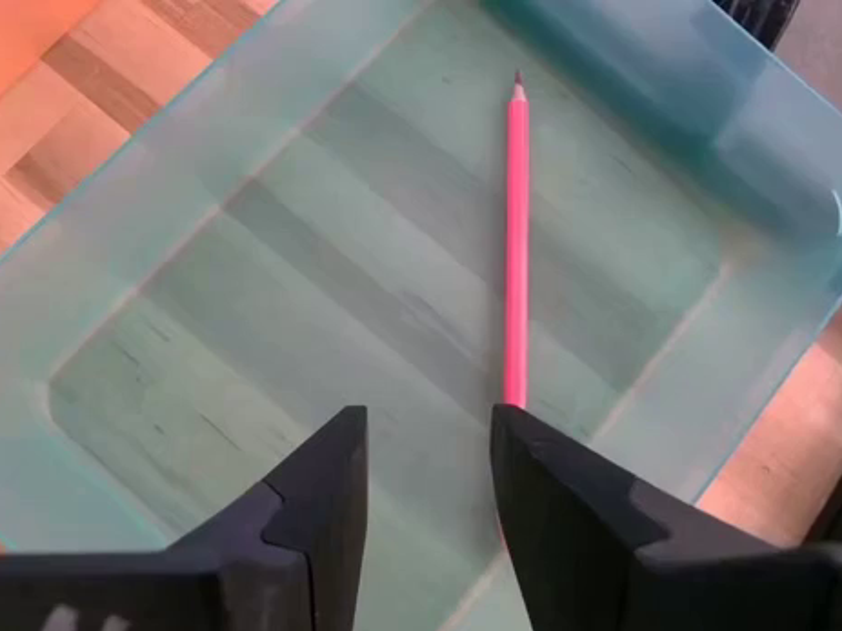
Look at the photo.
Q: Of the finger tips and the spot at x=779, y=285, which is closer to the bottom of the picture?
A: The finger tips are nearer the bottom of the picture than the spot at x=779, y=285.
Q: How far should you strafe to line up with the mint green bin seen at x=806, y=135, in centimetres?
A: Probably 13.6 cm right.
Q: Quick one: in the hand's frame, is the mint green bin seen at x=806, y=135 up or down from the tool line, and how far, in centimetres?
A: Move 4.7 cm up.
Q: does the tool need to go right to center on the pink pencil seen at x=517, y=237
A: Yes.
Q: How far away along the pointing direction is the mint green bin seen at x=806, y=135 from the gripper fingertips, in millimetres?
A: Approx. 117 mm.
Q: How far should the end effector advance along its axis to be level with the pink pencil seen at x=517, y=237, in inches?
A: About 5.5 in, forward only.
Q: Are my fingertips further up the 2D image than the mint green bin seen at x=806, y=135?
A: No.
